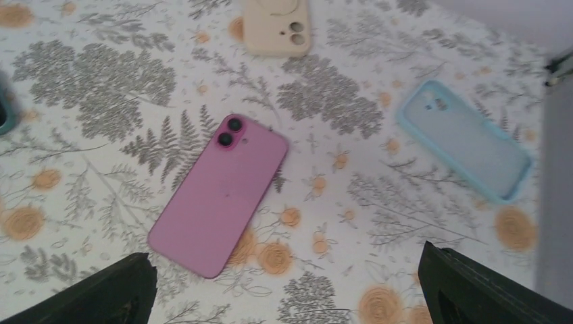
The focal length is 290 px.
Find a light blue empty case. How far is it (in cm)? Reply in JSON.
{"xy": [463, 138], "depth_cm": 32.9}
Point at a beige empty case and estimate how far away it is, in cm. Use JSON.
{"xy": [277, 25], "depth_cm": 33.3}
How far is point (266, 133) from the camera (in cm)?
28.9
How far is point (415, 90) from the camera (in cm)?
33.7
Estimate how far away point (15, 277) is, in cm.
22.9
